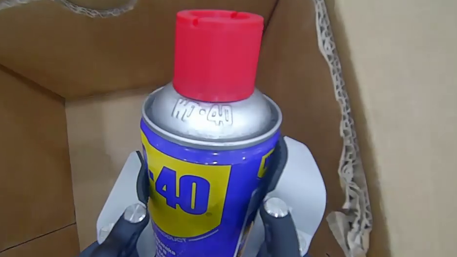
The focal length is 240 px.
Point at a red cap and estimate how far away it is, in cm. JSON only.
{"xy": [217, 52], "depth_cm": 7.6}
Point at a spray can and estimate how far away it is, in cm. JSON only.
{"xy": [194, 199], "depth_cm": 9.5}
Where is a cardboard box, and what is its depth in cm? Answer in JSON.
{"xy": [2, 141], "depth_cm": 17.5}
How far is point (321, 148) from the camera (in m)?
0.14
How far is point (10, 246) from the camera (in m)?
0.17
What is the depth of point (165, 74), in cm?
24.3
